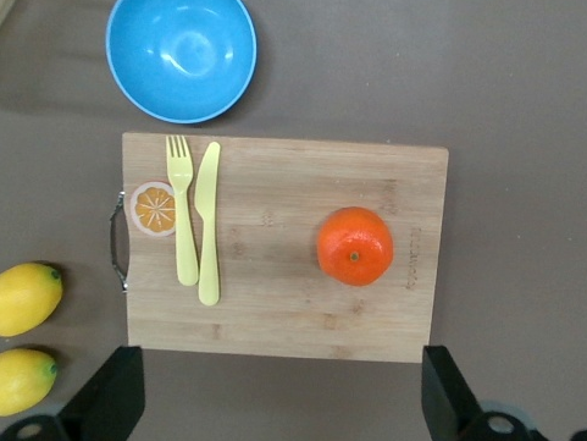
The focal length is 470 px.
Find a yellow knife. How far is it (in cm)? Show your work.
Pixel: (208, 171)
Opposite edges: (206, 304), (207, 147)
Apparent size = √((207 − 206)² + (304 − 147)²) = 157 px
Actual size ≈ 16.8 cm
Depth = focal length × actual size / apparent size = 470 × 16.8 / 157 = 50.3 cm
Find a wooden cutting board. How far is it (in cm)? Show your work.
Pixel: (281, 307)
Opposite edges: (129, 239), (437, 255)
Apparent size = √((437 − 129)² + (255 − 239)²) = 308 px
Actual size ≈ 32.4 cm
Depth = focal length × actual size / apparent size = 470 × 32.4 / 308 = 49.4 cm
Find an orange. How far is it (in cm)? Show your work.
Pixel: (354, 246)
Opposite edges: (354, 207), (354, 285)
Apparent size = 285 − 207 = 78 px
Actual size ≈ 7.4 cm
Depth = focal length × actual size / apparent size = 470 × 7.4 / 78 = 44.6 cm
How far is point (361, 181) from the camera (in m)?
0.483
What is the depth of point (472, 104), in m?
0.483
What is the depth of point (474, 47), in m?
0.473
